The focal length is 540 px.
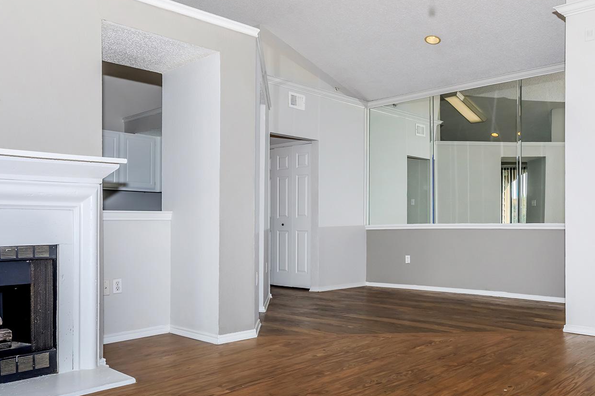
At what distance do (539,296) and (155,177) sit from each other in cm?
464

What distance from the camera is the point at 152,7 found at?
3477 millimetres

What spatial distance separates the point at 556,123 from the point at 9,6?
545 centimetres

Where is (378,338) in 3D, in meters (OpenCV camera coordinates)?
(0.61, 1.06, 3.98)

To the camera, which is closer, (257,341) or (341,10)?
(257,341)

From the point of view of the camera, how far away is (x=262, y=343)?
3779mm

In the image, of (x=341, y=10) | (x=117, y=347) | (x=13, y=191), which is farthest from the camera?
(x=341, y=10)

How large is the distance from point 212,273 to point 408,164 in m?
4.25

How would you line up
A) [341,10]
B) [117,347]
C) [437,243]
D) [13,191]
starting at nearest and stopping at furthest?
[13,191] < [117,347] < [341,10] < [437,243]

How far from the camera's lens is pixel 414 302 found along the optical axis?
5.94m

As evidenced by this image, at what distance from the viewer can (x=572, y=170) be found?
13.9 ft

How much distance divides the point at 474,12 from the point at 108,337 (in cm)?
439

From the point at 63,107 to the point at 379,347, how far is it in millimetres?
2481

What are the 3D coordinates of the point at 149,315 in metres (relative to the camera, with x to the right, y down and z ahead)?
(-1.13, 0.91, 4.07)

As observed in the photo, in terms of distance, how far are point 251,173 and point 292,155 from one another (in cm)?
320

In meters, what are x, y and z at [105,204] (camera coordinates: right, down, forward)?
(-2.37, 0.10, 6.66)

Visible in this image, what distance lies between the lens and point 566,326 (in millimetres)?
4184

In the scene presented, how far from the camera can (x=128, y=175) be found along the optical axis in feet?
20.0

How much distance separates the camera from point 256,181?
4.40 meters

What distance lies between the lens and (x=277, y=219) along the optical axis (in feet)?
24.1

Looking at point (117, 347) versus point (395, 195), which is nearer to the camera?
point (117, 347)

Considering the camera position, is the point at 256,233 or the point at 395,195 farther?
the point at 395,195

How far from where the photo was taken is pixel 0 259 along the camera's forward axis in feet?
8.84
